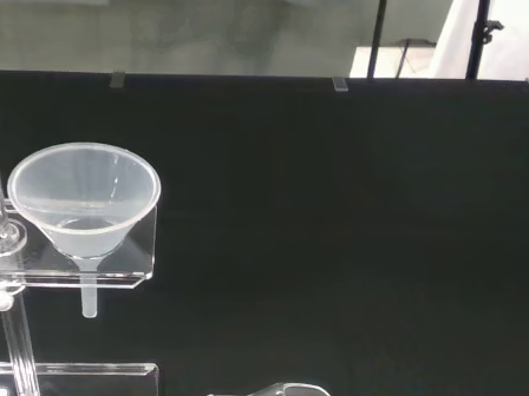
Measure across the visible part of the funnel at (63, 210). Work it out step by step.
Real size ≈ 7.5 cm
Endpoints: (9, 181), (121, 241)
Apparent size = √((121 - 9)² + (241 - 181)²) = 127 px
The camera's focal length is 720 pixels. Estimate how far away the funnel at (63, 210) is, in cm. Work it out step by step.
Depth = focal length × real size / apparent size = 720 × 7.5 / 127 = 42.5 cm
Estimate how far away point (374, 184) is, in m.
0.836
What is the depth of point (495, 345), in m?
0.653
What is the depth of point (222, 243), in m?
0.743
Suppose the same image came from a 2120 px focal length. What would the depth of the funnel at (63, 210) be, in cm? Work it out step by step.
Depth = focal length × real size / apparent size = 2120 × 7.5 / 127 = 125.2 cm
